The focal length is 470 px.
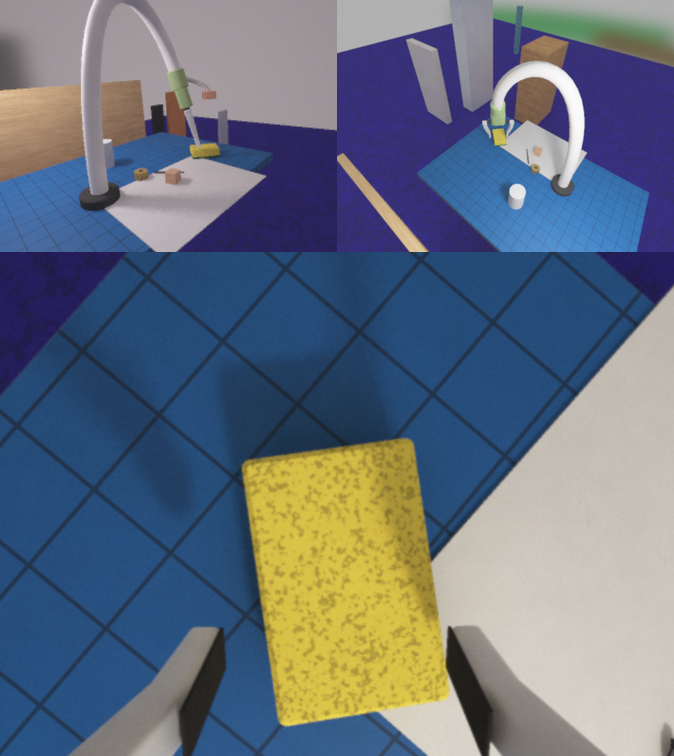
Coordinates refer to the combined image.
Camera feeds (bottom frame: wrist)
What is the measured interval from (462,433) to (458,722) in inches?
4.50

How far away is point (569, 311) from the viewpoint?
19.2 centimetres

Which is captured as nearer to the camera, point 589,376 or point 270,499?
point 270,499

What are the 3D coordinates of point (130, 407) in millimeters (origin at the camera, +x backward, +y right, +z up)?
(-184, -80, 38)

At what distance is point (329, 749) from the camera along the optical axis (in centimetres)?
18.4

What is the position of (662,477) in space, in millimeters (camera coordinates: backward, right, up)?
(-190, 131, 10)

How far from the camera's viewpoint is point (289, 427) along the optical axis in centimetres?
18.7

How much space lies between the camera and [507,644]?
18.6cm

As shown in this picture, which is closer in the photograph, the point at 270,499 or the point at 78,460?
the point at 270,499

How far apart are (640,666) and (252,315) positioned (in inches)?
8.20

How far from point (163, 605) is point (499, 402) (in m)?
0.155

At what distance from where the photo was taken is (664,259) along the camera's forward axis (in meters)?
1.151

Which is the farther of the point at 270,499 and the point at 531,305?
the point at 531,305

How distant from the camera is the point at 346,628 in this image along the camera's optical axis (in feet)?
0.502

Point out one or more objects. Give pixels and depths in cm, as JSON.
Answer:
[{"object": "sponge", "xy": [345, 581], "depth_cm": 15.3}]

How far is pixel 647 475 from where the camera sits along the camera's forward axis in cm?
19.0

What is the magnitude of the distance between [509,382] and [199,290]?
128mm

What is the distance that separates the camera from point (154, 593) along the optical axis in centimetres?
18.3
